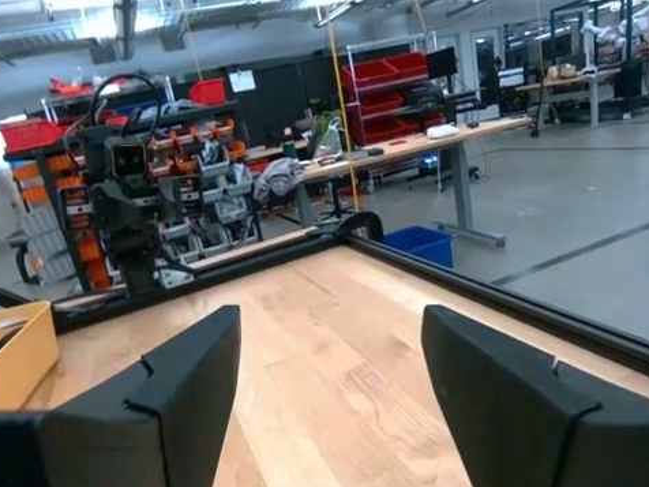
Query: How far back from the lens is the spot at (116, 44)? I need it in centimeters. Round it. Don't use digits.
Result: four hundred seventy-three centimetres
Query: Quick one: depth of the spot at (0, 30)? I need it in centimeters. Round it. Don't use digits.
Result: four hundred fourteen centimetres
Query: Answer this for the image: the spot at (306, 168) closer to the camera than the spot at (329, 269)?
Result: no
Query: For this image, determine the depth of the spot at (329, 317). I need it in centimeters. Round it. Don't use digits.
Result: fifty-five centimetres
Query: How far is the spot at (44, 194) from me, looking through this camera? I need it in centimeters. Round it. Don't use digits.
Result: two hundred thirty-four centimetres
